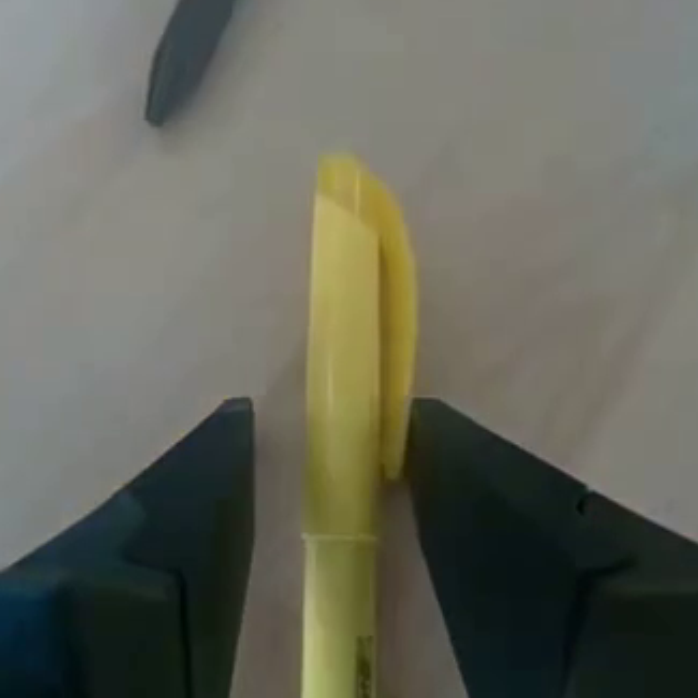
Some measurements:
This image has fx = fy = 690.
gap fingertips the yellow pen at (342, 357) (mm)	18
